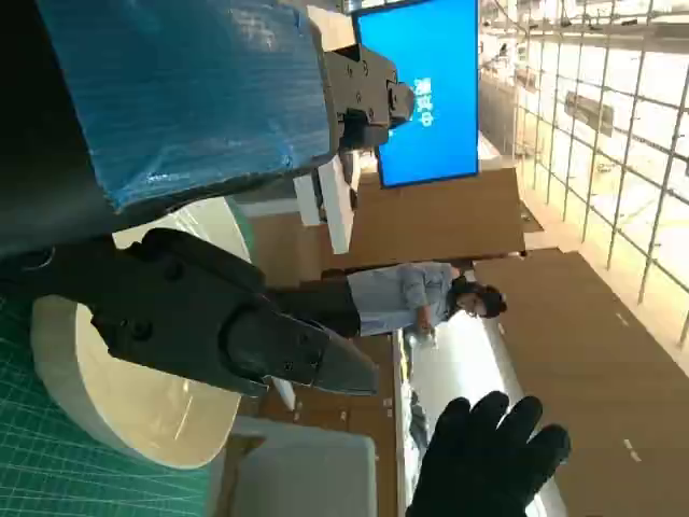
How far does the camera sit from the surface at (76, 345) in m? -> 0.225 meters
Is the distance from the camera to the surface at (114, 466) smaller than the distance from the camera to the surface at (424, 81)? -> Yes
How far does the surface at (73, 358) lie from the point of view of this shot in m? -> 0.225 meters
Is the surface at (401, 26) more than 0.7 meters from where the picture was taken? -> Yes
